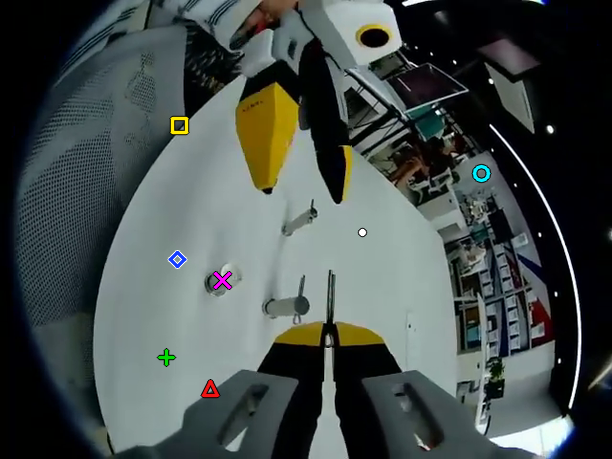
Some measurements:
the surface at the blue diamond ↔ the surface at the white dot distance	35.0cm
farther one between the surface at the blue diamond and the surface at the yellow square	The surface at the yellow square
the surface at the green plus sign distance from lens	12.8cm
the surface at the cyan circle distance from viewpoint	412.3cm
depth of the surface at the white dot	42.8cm
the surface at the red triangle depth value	14.2cm
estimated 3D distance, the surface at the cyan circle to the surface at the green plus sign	641.9cm
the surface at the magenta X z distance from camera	14.9cm
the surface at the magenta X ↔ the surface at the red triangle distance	12.9cm
